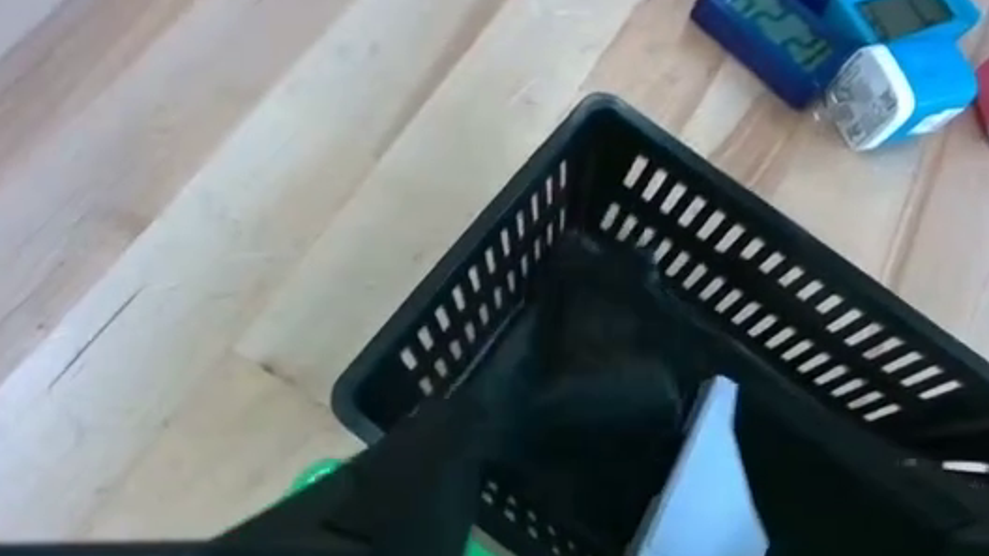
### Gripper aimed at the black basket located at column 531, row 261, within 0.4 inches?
No

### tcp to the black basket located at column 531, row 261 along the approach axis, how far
Approximately 3.6 inches.

